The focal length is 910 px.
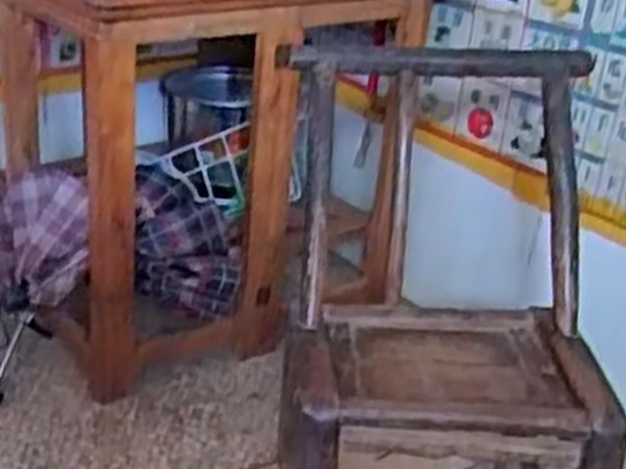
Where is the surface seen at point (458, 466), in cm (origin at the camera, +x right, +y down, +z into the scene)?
(22.0, 35.7, 141.3)

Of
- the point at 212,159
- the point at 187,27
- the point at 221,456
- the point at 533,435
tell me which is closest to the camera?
the point at 533,435

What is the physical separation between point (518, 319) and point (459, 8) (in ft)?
1.898

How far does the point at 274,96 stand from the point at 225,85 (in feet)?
1.774

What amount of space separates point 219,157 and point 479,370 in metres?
0.753

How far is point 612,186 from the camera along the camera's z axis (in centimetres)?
143.2

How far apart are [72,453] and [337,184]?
89.7 cm

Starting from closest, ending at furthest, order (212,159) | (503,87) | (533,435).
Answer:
(533,435) → (503,87) → (212,159)

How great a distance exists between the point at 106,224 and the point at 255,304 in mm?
317

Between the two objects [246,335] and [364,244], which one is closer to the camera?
[246,335]

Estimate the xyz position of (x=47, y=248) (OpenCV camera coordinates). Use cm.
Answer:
(-41.3, 2.1, 138.0)

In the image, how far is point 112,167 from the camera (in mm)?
1388

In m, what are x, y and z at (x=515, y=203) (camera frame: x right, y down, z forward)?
(0.342, -0.051, 1.609)

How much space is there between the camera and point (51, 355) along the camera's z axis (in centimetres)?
158.3

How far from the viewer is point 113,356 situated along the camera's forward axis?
1.511m

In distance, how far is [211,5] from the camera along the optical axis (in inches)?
49.71

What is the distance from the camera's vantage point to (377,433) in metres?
1.069

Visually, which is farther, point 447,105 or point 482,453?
point 447,105

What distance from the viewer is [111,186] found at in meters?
1.393

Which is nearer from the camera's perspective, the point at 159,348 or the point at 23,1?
the point at 23,1

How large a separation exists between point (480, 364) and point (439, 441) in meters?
0.148

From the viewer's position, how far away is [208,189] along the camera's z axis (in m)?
1.774

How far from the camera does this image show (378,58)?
127.0cm
